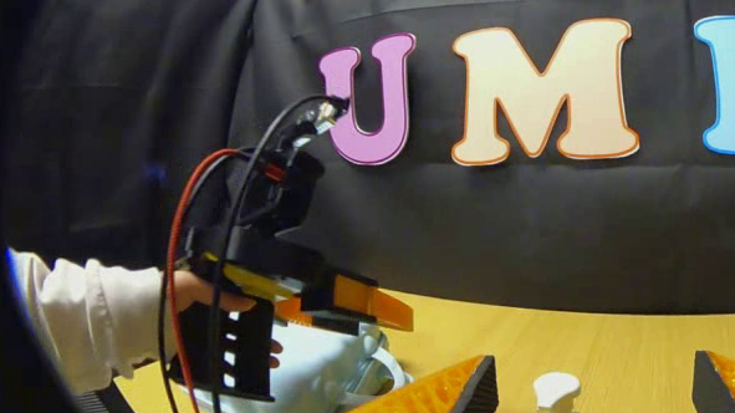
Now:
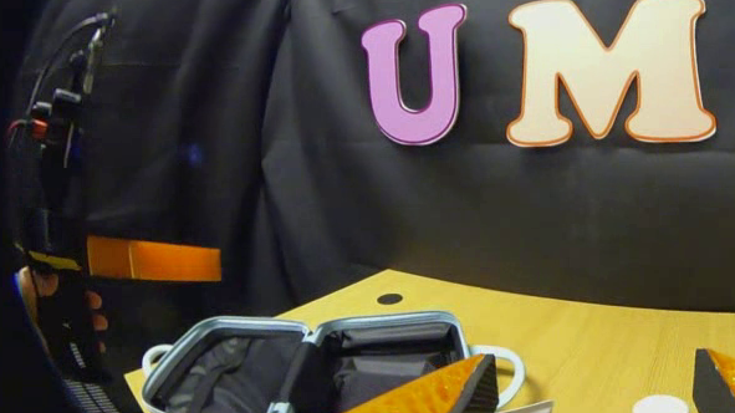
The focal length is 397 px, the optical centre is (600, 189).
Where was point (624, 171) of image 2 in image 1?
[558, 186]
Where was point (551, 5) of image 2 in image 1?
[491, 34]
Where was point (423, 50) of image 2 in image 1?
[376, 76]
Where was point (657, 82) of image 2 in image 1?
[585, 104]
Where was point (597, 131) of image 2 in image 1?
[532, 150]
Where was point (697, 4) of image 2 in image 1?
[623, 29]
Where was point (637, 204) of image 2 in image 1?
[569, 216]
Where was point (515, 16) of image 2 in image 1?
[458, 45]
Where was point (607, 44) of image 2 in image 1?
[541, 69]
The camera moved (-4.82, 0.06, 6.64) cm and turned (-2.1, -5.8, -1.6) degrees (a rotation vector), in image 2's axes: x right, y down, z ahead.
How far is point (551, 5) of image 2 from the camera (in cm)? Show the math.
Same point in image 1: (491, 34)
Lens distortion: too large to triangulate
Depth ≈ 70.1 cm
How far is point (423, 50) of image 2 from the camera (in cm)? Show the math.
Same point in image 1: (376, 76)
Lens distortion: too large to triangulate
Depth ≈ 73.1 cm
